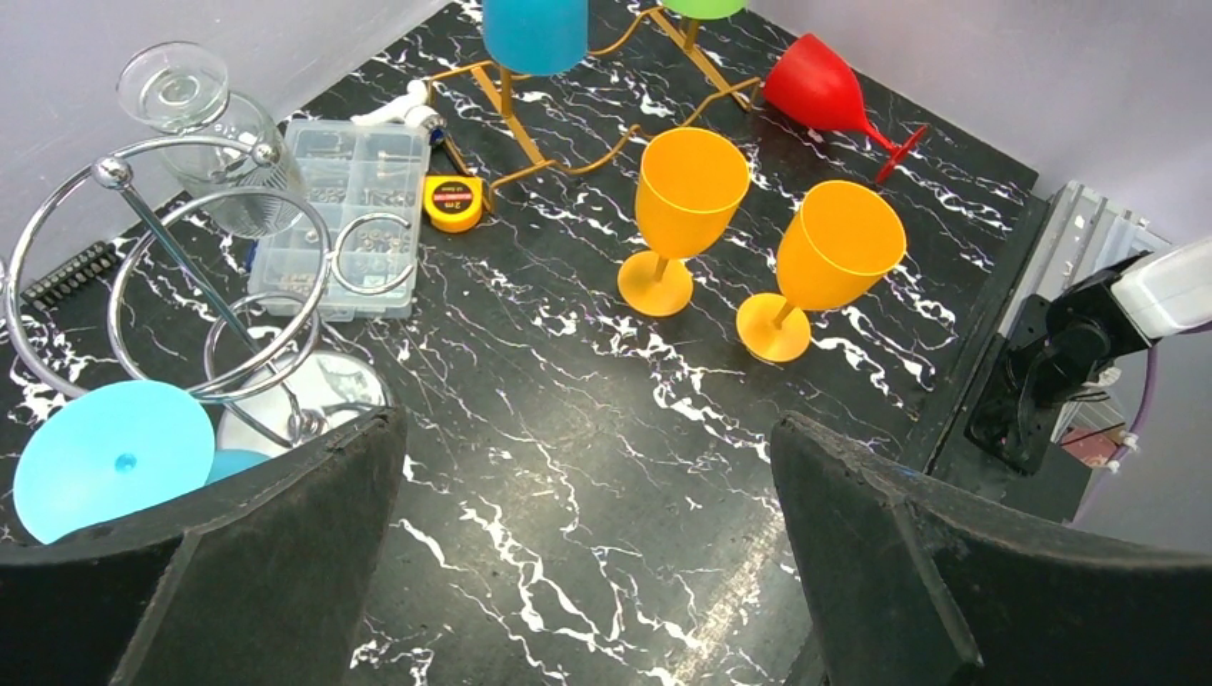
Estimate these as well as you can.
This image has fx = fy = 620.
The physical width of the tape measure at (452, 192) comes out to 0.057 m.
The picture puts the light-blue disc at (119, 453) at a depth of 0.263 m.
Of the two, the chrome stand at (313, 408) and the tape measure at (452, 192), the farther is the tape measure.
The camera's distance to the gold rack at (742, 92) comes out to 0.745 m.
